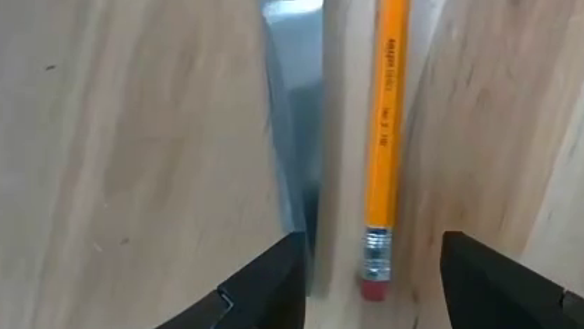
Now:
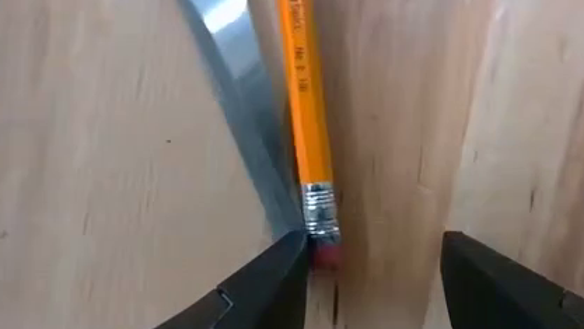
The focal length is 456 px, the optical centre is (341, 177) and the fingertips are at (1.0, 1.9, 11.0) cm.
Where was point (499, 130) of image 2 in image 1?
[571, 198]
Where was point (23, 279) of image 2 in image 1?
[135, 283]
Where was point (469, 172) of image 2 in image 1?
[542, 229]
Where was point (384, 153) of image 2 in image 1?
[473, 207]
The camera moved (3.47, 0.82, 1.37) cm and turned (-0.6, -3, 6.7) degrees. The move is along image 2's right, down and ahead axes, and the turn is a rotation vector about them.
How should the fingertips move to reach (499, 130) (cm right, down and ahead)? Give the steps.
Match in image 1: (571, 198)
Lens distortion: small
Without the rotation = (571, 198) rotated by (0.6, 3, -6.7) degrees = (602, 165)
Disparity in x = 602 - 499 = 103 px
Pixels from centre = 602 - 341 = 261 px
Depth = (focal length * move right - pixels from centre * move ahead) / disparity = (456 * 3.47 - 261 * 1.37) / 103 = (1582.32 - 357.57) / 103 = 1224.75 / 103 = 11.9 cm
Right of the camera = (x - centre x) * depth / focal length = (499 - 341) * 11.9 / 456 = 4.1 cm
Down from the camera = (y - centre y) * depth / focal length = (130 - 177) * 11.9 / 456 = -1.2 cm
From the fingertips = (right, down, depth) - fingertips = (4.1, -1.2, 11.9) - (1.0, 1.9, 11.0) = (3.1, -3.1, 0.9) cm
Between the fingers? no
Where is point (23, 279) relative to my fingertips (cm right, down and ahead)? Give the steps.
Match in image 1: (135, 283)
Lens distortion: small
Without the rotation = (135, 283) rotated by (0.6, 3, -6.7) degrees = (177, 297)
Disparity in x = 177 - 23 = 154 px
Pixels from centre = 177 - 341 = -164 px
Depth = (focal length * move right - pixels from centre * move ahead) / disparity = (456 * 3.47 - (-164) * 1.37) / 154 = (1582.32 - (-224.68)) / 154 = 1807 / 154 = 11.7 cm
Right of the camera ~ -8.3 cm
Down from the camera ~ 2.7 cm
From the fingertips = (right, down, depth) - fingertips = (-8.3, 2.7, 11.7) - (1.0, 1.9, 11.0) = (-9.3, 0.8, 0.7) cm
Between the fingers? no
